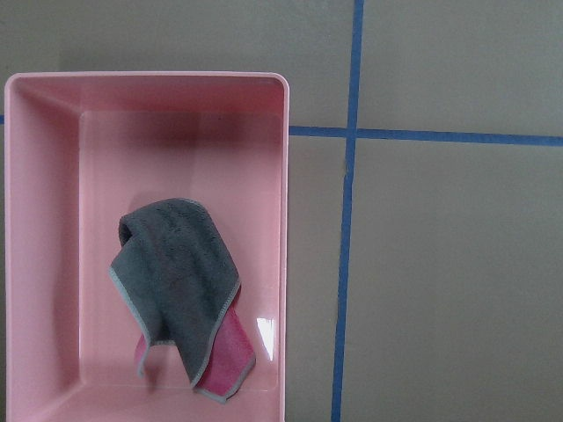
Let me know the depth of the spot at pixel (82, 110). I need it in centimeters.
The depth is 44.0 centimeters.
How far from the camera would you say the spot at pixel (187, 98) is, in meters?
The spot at pixel (187, 98) sits about 0.404 meters away.
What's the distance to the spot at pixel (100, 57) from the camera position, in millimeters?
The camera is 447 millimeters from the spot at pixel (100, 57).
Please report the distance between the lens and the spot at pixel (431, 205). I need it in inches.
I'd estimate 17.2 inches.
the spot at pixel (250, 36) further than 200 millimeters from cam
yep
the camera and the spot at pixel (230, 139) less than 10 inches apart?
nope
